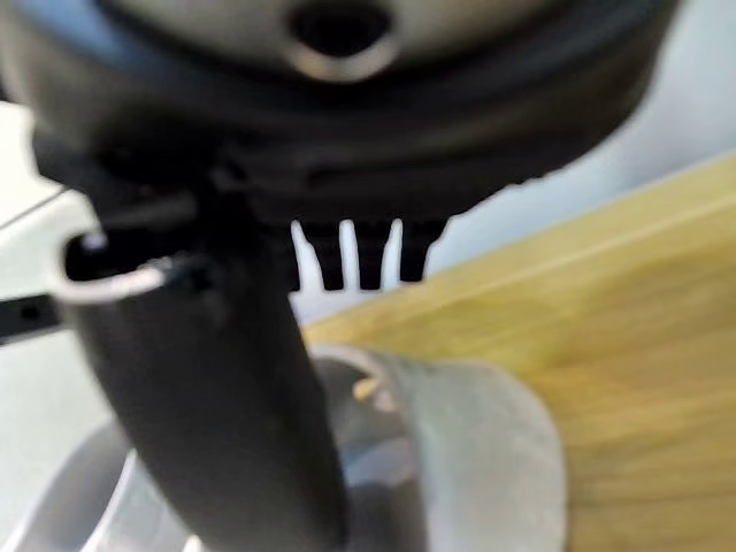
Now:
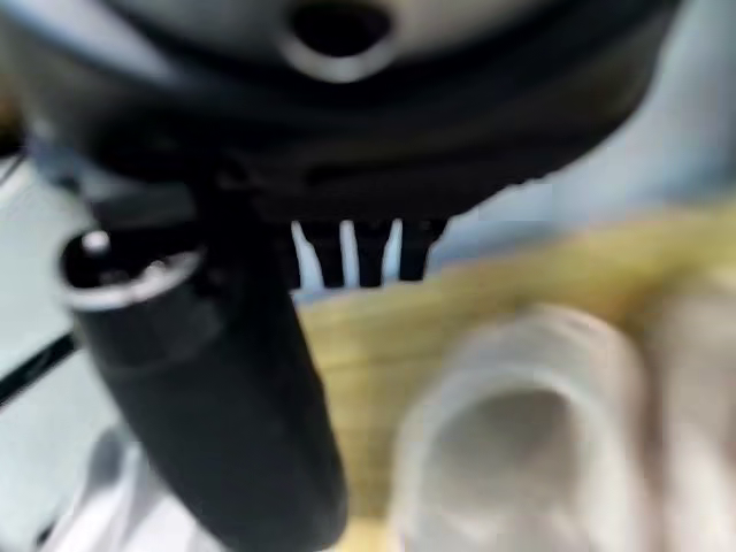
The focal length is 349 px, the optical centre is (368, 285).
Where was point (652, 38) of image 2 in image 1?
on the gripper
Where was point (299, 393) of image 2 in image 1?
on the gripper
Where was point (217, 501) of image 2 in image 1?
on the gripper
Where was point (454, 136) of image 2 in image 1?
on the gripper
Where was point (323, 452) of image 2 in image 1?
on the gripper
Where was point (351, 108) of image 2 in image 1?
on the gripper
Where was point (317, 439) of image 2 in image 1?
on the gripper
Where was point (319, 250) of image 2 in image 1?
on the gripper
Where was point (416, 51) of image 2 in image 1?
on the gripper
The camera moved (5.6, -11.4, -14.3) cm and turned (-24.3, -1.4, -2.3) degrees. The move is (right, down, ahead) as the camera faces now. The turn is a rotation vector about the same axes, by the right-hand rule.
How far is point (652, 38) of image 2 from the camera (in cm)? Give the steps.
In image 1: it moves with the camera, so can't triangulate
Estimated depth ≈ 4.3 cm
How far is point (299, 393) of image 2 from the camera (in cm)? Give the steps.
In image 1: it moves with the camera, so can't triangulate
Estimated depth ≈ 7.2 cm
